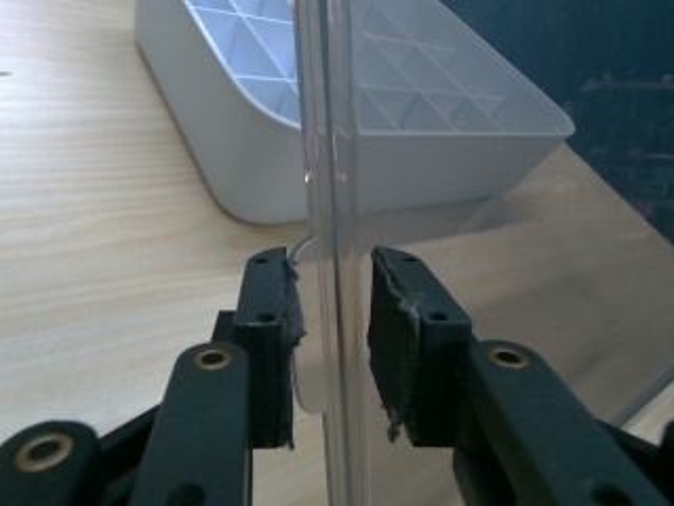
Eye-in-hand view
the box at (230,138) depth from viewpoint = 23 cm
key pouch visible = nope
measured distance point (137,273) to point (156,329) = 3 cm
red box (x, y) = not found
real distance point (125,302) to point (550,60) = 21 cm
